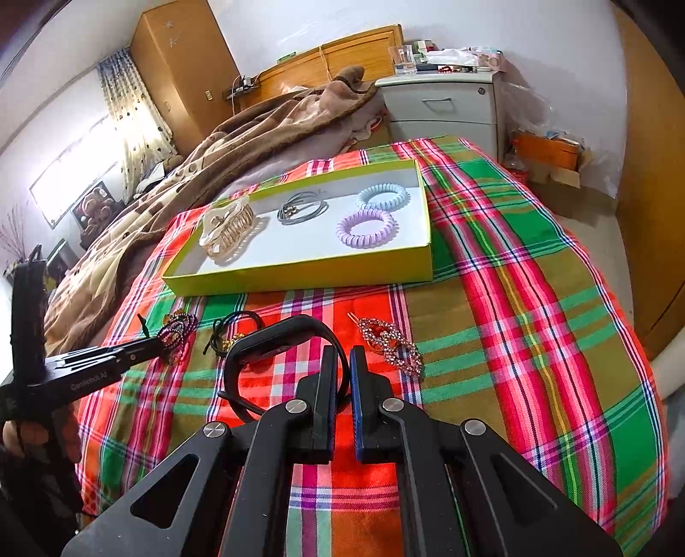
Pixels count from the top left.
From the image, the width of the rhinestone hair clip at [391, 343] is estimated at 0.8 inches.
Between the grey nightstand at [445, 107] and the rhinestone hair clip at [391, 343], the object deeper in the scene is the grey nightstand.
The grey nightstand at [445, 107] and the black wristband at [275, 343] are 34.3 inches apart.
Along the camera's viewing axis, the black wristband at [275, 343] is 4.8 inches out.
